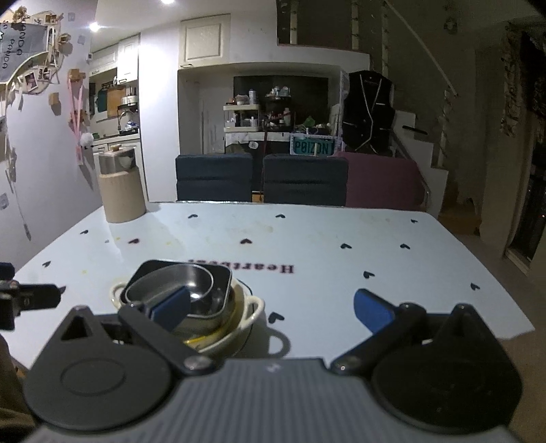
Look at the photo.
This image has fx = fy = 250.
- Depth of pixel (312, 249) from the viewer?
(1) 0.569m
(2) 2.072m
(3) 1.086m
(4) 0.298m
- 1
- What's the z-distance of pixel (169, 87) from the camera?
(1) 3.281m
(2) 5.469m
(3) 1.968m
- 3
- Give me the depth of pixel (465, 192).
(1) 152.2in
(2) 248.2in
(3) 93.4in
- 3
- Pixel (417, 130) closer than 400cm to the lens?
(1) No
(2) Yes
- 2
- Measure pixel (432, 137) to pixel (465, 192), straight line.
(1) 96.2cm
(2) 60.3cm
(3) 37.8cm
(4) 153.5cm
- 1
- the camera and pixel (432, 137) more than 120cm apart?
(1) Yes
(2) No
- 1
